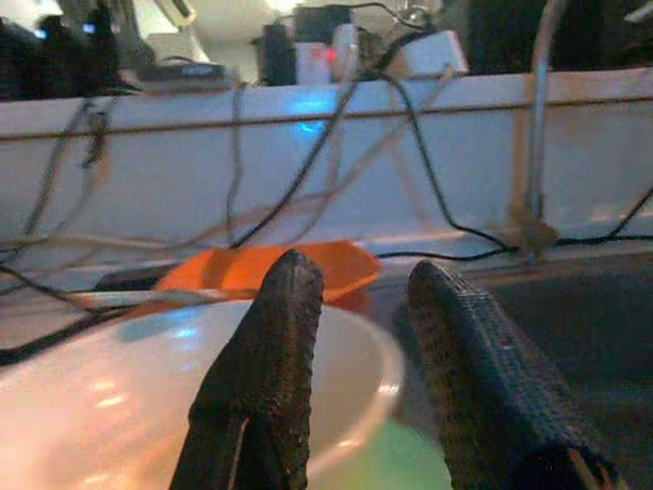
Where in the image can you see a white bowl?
[122,397]

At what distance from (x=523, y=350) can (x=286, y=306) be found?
0.040m

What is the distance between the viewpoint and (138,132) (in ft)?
1.596

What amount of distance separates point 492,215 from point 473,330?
1.757 ft

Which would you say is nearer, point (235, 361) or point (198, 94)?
point (235, 361)

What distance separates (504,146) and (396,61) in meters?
0.179

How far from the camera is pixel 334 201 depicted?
0.538m

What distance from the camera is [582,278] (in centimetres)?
48.7

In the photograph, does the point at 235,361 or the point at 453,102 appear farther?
the point at 453,102

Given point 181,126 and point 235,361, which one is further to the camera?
point 181,126

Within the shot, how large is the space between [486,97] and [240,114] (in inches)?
11.85

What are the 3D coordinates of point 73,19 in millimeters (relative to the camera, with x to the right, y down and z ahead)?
(-315, -282, 508)

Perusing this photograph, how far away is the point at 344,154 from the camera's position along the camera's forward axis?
1.710ft

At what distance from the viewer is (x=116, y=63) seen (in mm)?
505

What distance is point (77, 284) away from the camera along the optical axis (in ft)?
1.648

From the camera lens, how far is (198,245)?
20.30 inches

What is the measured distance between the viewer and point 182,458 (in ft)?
0.187

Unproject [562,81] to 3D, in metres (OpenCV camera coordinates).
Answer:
(0.291, -0.210, 0.515)
